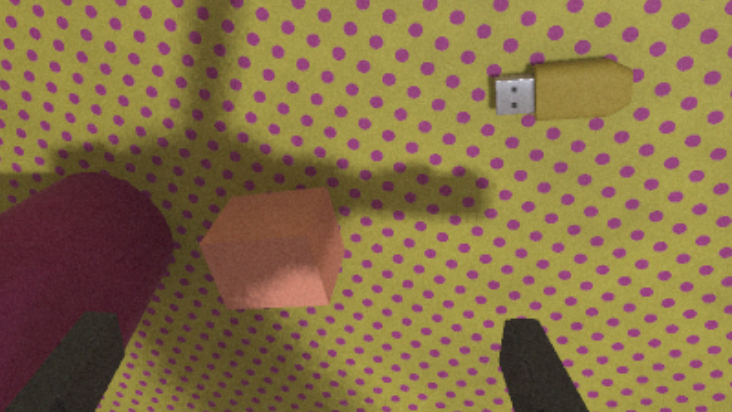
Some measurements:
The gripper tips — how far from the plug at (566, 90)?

11 cm

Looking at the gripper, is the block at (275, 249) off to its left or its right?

left

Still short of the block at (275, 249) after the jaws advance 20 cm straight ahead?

nope

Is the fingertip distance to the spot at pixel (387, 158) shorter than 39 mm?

nope

